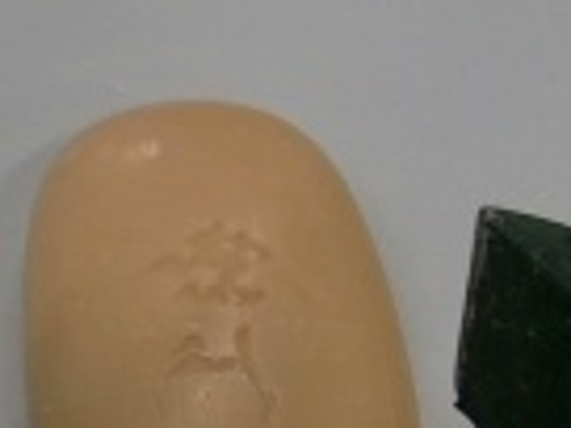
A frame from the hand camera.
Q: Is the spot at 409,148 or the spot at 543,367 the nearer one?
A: The spot at 543,367
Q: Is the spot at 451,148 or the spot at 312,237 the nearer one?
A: The spot at 312,237
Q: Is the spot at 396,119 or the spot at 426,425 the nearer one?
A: The spot at 426,425
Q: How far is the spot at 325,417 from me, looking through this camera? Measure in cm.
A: 13.5 cm
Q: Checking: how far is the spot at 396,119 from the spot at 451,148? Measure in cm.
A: 1.2 cm
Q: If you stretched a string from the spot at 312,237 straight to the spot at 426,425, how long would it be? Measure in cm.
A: 3.9 cm
